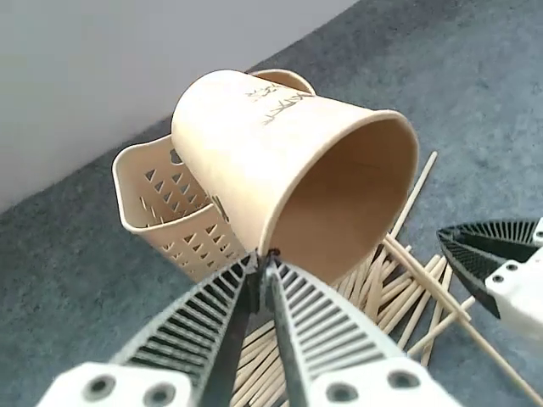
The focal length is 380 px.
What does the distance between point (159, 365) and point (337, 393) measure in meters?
0.04

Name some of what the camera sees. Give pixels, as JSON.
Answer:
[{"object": "paper cup", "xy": [289, 161]}]

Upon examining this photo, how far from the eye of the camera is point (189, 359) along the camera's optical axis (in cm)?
8.7

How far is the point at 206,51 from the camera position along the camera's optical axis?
0.49 meters

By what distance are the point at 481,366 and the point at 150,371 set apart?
30.4 centimetres

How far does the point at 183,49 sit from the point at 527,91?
396 mm

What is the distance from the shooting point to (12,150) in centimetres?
44.0

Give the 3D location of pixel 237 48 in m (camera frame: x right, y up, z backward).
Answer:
(-0.045, 0.204, -0.509)

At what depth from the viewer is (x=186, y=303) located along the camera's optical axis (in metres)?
0.10

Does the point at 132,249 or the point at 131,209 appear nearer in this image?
the point at 131,209

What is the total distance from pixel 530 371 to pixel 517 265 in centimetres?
14.3

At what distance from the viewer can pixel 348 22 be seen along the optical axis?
543 mm

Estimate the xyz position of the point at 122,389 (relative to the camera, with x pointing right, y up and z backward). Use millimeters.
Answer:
(-28, -35, -73)

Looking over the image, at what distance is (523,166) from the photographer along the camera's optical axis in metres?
0.38

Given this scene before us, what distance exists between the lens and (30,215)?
472 mm

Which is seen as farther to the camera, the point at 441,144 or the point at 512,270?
the point at 441,144

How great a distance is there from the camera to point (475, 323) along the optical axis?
1.030ft

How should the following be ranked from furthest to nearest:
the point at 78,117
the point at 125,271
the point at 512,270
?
1. the point at 78,117
2. the point at 125,271
3. the point at 512,270
